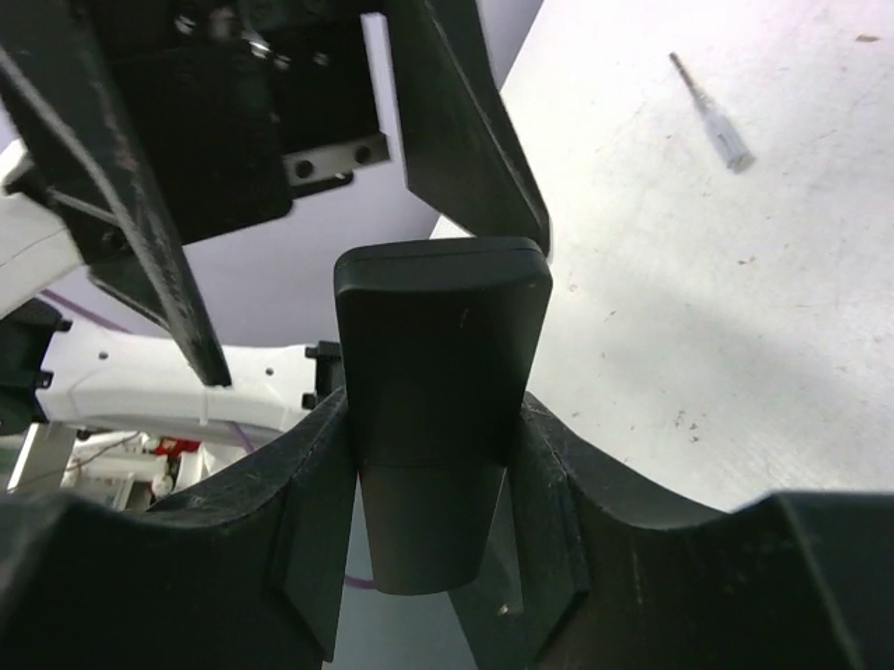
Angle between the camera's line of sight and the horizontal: 29 degrees
